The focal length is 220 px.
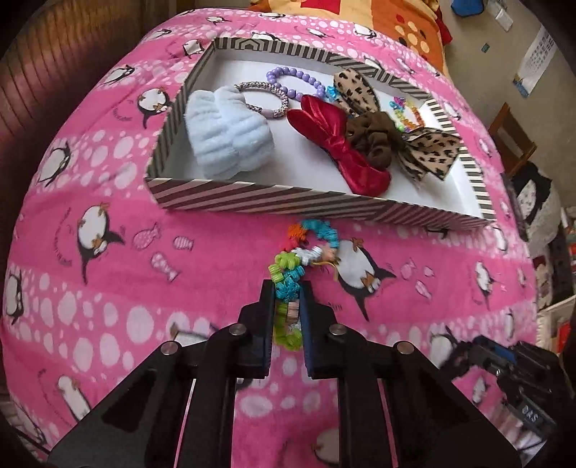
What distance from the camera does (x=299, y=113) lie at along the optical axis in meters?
0.141

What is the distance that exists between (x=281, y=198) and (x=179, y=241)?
69 mm

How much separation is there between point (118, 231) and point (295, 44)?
27.7 cm

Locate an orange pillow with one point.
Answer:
[406,32]

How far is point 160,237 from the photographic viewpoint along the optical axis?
0.128 metres

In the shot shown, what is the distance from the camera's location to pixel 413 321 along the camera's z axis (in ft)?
0.474

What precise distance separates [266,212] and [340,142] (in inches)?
3.16

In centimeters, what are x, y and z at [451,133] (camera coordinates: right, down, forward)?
(23.9, -14.7, 22.5)

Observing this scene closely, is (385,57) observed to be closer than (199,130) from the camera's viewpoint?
No

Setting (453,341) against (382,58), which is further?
(382,58)

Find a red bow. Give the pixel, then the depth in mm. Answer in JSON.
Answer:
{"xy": [334, 143], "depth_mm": 157}

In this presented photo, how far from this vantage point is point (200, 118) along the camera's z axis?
12.0cm

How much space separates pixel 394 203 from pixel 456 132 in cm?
22.9

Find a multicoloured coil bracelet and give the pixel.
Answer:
(317, 234)

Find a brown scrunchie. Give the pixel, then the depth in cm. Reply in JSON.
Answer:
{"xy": [374, 140], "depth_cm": 15.9}

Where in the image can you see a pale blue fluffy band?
(230, 133)

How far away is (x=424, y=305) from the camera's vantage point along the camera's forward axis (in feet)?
0.497

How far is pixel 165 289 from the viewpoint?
117 mm

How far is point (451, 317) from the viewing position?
0.154 metres

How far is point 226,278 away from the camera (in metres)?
0.129

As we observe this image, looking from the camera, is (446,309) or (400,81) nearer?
(446,309)

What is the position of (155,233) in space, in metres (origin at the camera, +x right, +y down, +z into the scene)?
(-0.085, -0.001, 0.127)

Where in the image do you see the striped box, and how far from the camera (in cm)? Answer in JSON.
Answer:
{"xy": [251, 200], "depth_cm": 12.6}
